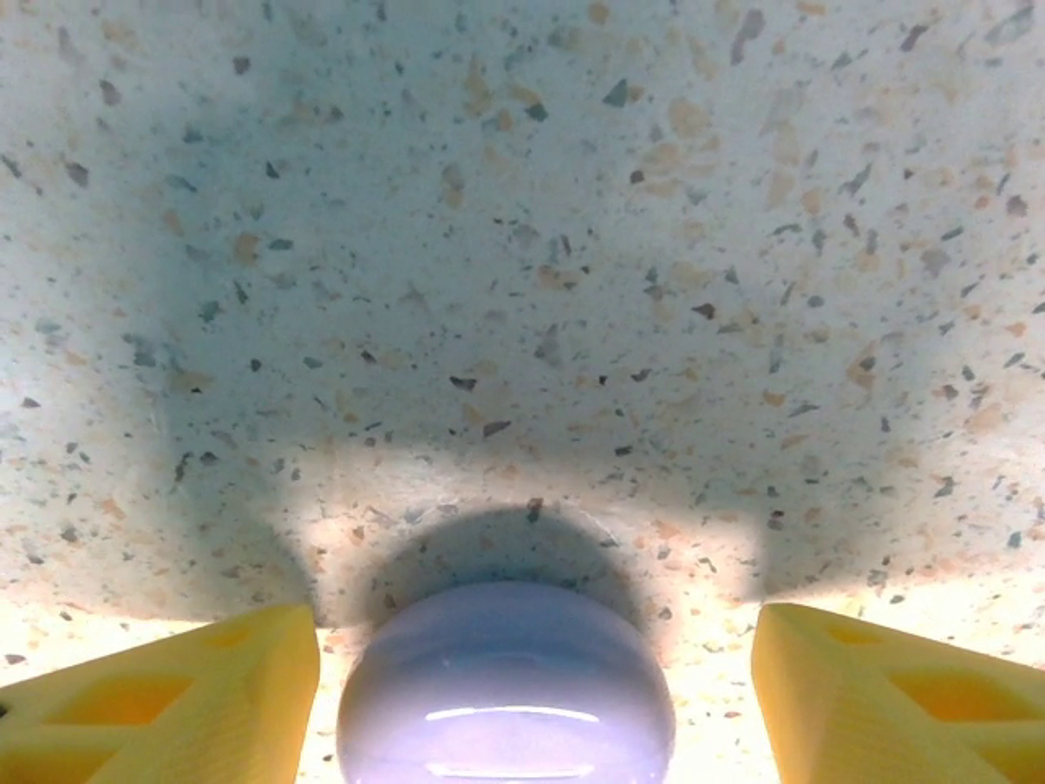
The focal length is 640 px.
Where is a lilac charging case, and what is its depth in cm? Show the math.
Location: (495, 681)
Edge pixels: (346, 682), (665, 682)
Span in pixels = 665 - 346 = 319 px
Physical span ≈ 4.5 cm
Distance = focal length · physical span / span in pixels = 640 · 4.5 / 319 = 9.0 cm
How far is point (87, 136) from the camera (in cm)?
6.7
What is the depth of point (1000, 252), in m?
0.07
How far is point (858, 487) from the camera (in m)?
0.09
